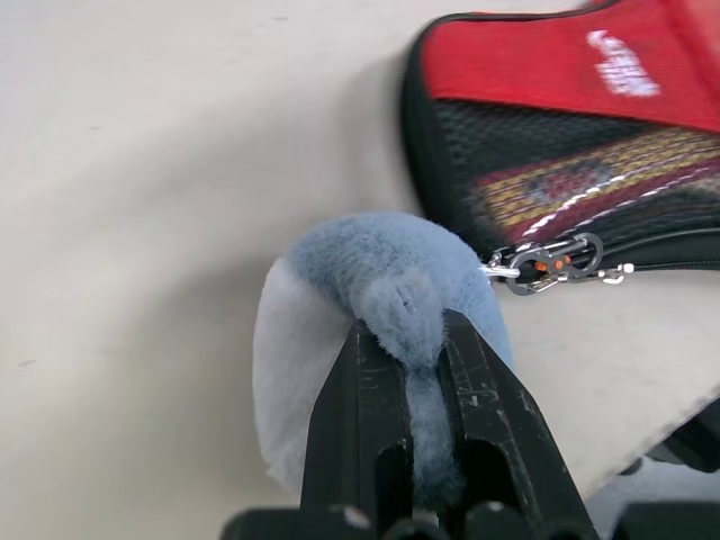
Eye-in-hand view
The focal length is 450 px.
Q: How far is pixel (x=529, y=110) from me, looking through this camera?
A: 16.7 centimetres
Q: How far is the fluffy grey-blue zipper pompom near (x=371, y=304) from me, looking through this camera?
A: 7.9 centimetres
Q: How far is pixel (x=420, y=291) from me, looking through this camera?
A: 8.0 centimetres
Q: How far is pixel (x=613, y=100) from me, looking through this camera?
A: 16.9 centimetres
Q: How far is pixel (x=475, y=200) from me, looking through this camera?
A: 15.6 centimetres
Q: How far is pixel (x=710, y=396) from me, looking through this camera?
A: 14.8 centimetres
